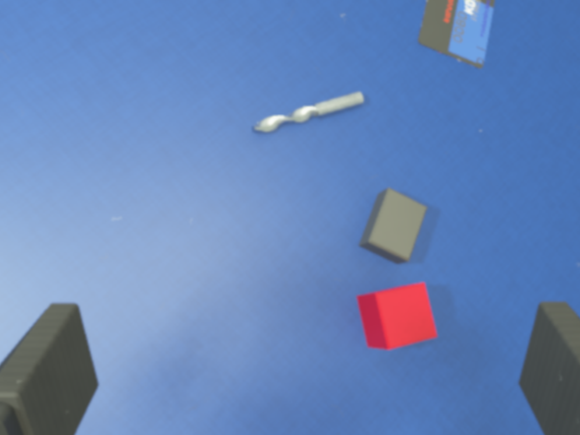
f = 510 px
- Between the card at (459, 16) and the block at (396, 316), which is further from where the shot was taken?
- the card
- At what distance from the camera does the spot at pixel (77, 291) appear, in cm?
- roughly 27.9 cm
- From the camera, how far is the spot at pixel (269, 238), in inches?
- roughly 12.2 in
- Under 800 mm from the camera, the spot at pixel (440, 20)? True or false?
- true
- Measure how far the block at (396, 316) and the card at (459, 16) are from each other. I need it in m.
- roughly 0.234 m
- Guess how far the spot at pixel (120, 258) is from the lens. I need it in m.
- roughly 0.288 m
